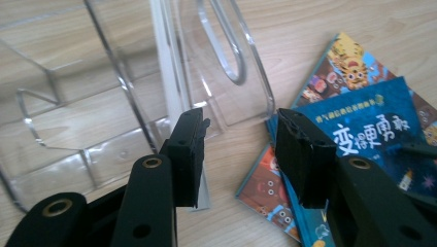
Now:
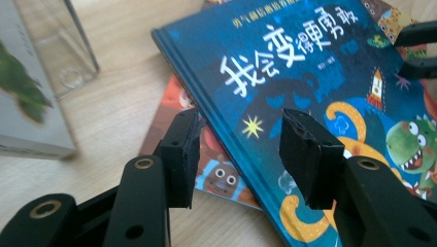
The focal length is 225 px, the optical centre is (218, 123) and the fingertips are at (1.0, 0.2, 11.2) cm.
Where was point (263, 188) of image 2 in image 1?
[305, 230]
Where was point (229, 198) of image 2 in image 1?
[284, 230]
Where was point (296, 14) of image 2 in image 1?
[361, 118]
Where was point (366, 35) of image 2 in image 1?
[411, 141]
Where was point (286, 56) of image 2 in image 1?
[345, 148]
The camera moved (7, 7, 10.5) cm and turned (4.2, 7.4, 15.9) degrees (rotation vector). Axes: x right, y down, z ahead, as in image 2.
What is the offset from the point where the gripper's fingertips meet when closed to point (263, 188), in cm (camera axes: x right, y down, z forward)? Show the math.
In image 1: (305, 230)
Lens distortion: small, but the parallax is too slight for a reliable depth
Depth ~ 15.7 cm
Right of the camera = (x - centre x) * depth / focal length = (263 - 218) * 15.7 / 225 = 3.1 cm
Down from the camera = (y - centre y) * depth / focal length = (188 - 123) * 15.7 / 225 = 4.5 cm
From the fingertips = (right, down, depth) - fingertips = (3.1, 4.5, 15.7) - (1.0, 0.2, 11.2) = (2.1, 4.3, 4.5) cm
Is that point where the fingertips would close? no
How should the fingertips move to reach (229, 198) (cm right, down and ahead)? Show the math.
In image 1: (284, 230)
Lens distortion: small
Corrected for the turn = (284, 230) rotated by (-4.2, -7.4, -15.9) degrees = (284, 228)
Disparity in x = 284 - 229 = 55 px
Pixels from centre = 284 - 218 = 66 px
Depth = (focal length * move right - pixels from centre * move ahead) / disparity = (225 * 7 - 66 * 10.5) / 55 = (1575 - 693) / 55 = 882 / 55 = 16.0 cm
Right of the camera = (x - centre x) * depth / focal length = (229 - 218) * 16.0 / 225 = 0.8 cm
Down from the camera = (y - centre y) * depth / focal length = (198 - 123) * 16.0 / 225 = 5.3 cm
From the fingertips = (right, down, depth) - fingertips = (0.8, 5.3, 16.0) - (1.0, 0.2, 11.2) = (-0.2, 5.1, 4.8) cm
Is that point where the fingertips would close? no
